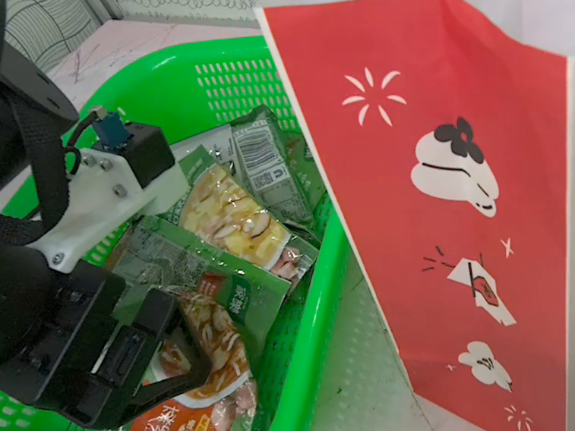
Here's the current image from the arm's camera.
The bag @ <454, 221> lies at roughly 8 inches from the camera.
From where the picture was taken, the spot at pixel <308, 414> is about 10 inches away.
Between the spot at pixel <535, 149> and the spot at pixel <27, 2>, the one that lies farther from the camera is the spot at pixel <27, 2>.
